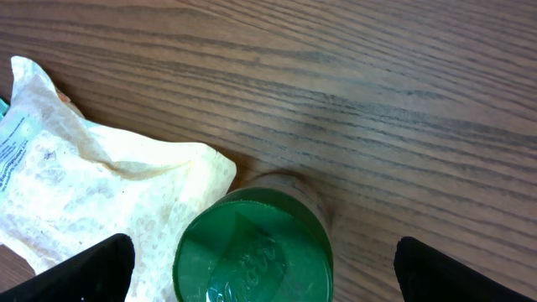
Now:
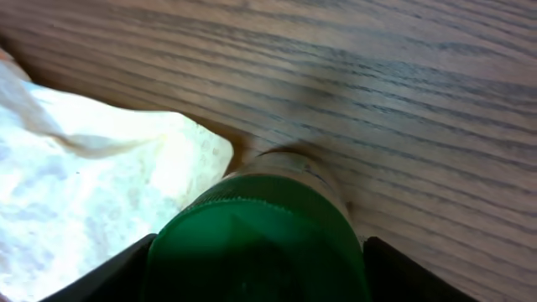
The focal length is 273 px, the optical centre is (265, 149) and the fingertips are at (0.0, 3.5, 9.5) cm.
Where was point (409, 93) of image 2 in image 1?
[385, 127]
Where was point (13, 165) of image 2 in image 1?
[67, 186]
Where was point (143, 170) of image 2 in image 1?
[174, 190]
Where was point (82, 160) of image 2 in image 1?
[126, 182]
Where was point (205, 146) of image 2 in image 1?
[219, 168]
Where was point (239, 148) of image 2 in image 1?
[243, 169]
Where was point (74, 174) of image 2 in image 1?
[119, 193]
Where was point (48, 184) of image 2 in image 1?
[96, 201]
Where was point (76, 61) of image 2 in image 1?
[121, 102]
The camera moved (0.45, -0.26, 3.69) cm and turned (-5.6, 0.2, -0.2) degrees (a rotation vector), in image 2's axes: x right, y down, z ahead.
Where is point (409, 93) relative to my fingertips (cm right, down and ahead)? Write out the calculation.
Match in image 1: (385, 127)
Lens distortion: small
With the camera's turn undone = (385, 127) rotated by (5.6, -0.2, 0.2) degrees = (386, 100)
Shift in x = 386 - 409 = -23 px
Pixels from centre = 386 - 265 = 121 px
Depth = (focal length * move right - pixels from centre * move ahead) / shift = (273 * 0.45 - 121 * 3.69) / (-23) = (122.85 - 446.49) / (-23) = -323.64 / (-23) = 14.1 cm
Right of the camera = (x - centre x) * depth / focal length = (409 - 265) * 14.1 / 273 = 7.4 cm
Down from the camera = (y - centre y) * depth / focal length = (93 - 149) * 14.1 / 273 = -2.9 cm
Offset = (right, down, depth) - fingertips = (7.4, -2.9, 14.1) - (0.0, 3.5, 9.5) = (7.4, -6.4, 4.6) cm
Between the fingers? no
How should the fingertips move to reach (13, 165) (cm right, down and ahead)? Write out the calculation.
Match in image 1: (67, 186)
Lens distortion: small
With the camera's turn undone = (67, 186) rotated by (5.6, -0.2, 0.2) degrees = (67, 158)
Shift in x = 67 - 13 = 54 px
Pixels from centre = 67 - 265 = -198 px
Depth = (focal length * move right - pixels from centre * move ahead) / shift = (273 * 0.45 - (-198) * 3.69) / 54 = (122.85 - (-730.62)) / 54 = 853.47 / 54 = 15.8 cm
Right of the camera: about -14.8 cm
Down from the camera: about 0.9 cm
Offset = (right, down, depth) - fingertips = (-14.8, 0.9, 15.8) - (0.0, 3.5, 9.5) = (-14.8, -2.6, 6.3) cm
Between the fingers? no
